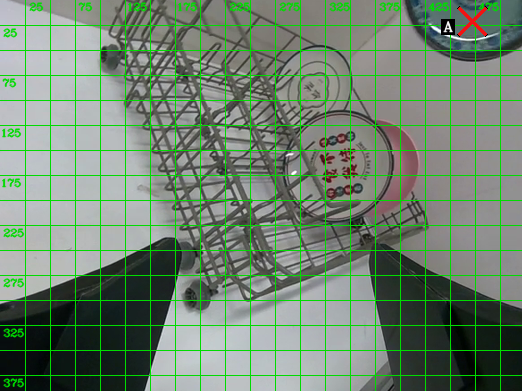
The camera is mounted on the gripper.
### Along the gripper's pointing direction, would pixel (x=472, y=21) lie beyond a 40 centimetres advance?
no

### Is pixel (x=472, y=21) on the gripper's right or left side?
right

